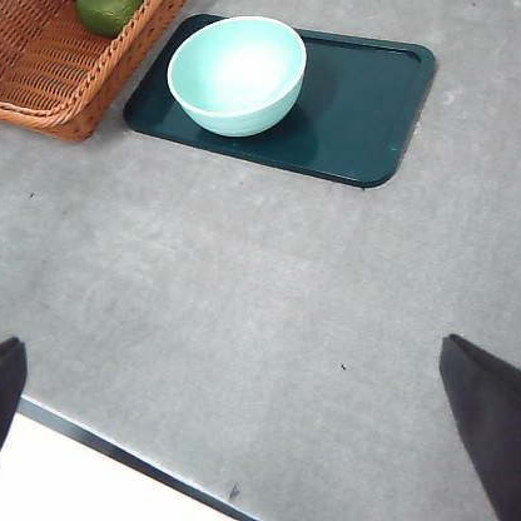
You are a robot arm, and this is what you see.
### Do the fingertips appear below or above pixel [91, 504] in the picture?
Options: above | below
above

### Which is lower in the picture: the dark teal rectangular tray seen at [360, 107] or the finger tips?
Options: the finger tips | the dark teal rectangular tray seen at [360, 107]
the finger tips

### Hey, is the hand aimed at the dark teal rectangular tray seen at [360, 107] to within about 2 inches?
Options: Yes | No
No

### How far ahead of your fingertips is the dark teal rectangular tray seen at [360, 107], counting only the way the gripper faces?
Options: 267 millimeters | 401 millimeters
401 millimeters

